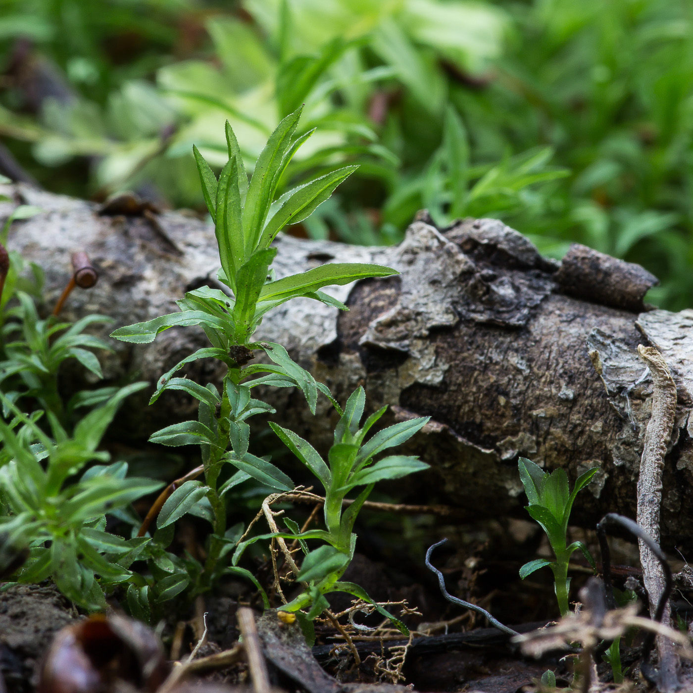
What distance separates pixel [155, 237] from the camera? Measure in millimeters.
Answer: It's about 72 millimetres away.
camera to the curved black wire-like stem at [609, 585] distance pls
Measure in millimeters.
Answer: Depth: 52 millimetres.
Depth estimate for the green leafy sprout at [236, 403], please. Measure in millimeters.
Answer: 52 millimetres or so.
What's the depth of the dry brown stick at [276, 529] in this frame? Measure in millimeters.
Answer: Depth: 53 millimetres.
how far apart the narrow lanceolate leaf at [267, 178] and the curved black wire-like stem at [609, 585]
Measure in millimeters.
Answer: I'd say 29 millimetres.
